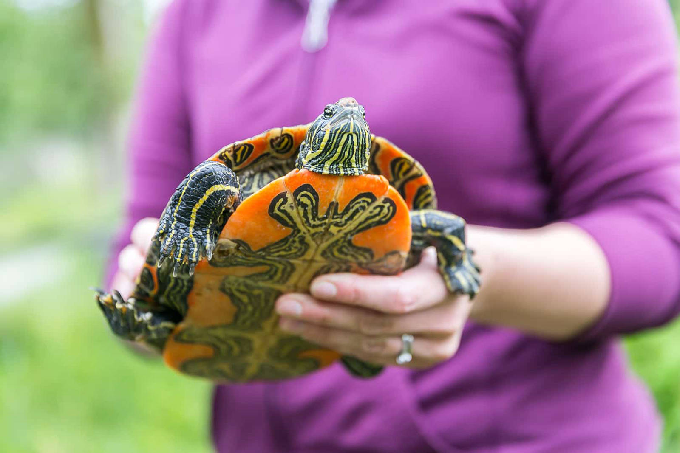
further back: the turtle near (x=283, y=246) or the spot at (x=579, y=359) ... spot at (x=579, y=359)
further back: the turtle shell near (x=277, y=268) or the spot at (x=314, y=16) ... spot at (x=314, y=16)
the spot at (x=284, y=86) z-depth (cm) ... 75.1
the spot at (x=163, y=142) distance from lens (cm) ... 84.4
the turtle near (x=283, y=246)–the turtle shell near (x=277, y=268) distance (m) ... 0.033
